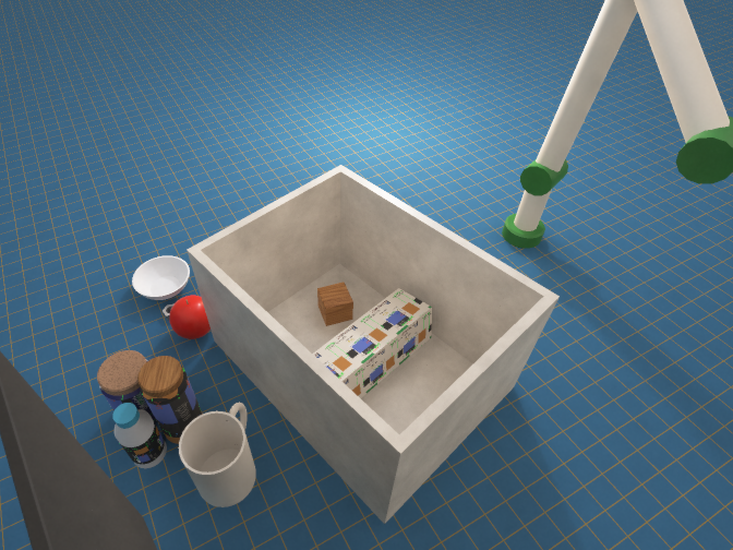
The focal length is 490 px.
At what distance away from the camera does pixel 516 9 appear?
6.430ft

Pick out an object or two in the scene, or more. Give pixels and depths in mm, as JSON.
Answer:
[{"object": "bottle", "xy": [139, 435], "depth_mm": 625}, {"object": "bowl", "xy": [161, 277], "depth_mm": 926}, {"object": "box", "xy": [377, 342], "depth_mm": 753}, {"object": "block", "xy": [335, 303], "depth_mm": 840}]

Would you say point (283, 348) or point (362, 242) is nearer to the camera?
point (283, 348)

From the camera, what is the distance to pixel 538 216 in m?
0.991

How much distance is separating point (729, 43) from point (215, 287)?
196.1 centimetres

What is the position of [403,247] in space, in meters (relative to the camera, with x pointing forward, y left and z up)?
(0.803, -0.058, 0.044)

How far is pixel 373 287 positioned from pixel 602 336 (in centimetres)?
40.1

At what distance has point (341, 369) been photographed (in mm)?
717

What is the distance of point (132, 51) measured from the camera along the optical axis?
5.350 feet

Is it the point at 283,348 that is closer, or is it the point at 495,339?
the point at 283,348

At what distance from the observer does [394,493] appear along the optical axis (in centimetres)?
58.7

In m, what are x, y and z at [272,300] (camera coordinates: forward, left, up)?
(0.873, 0.169, -0.046)

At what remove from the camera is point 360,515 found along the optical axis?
660mm

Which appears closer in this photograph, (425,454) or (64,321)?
(425,454)

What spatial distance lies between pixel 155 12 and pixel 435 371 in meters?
1.852

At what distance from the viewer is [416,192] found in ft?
3.762

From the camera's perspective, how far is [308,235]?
2.778ft

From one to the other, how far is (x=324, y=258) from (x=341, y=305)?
0.404 feet
